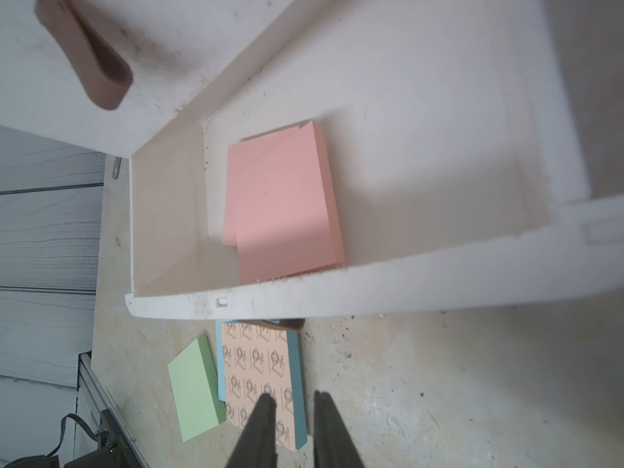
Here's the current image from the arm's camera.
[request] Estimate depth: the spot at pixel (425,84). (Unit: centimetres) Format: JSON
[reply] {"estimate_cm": 11.8}
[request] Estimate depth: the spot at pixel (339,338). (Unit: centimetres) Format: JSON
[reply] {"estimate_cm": 16.5}
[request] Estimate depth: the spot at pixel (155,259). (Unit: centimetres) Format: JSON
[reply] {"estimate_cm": 19.5}
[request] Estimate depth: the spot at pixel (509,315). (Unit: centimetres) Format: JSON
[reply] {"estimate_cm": 11.6}
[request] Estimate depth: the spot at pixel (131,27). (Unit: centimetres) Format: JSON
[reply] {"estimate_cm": 10.5}
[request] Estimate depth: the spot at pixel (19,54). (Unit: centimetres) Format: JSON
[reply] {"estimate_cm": 10.7}
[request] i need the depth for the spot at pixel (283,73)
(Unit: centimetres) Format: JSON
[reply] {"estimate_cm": 17.1}
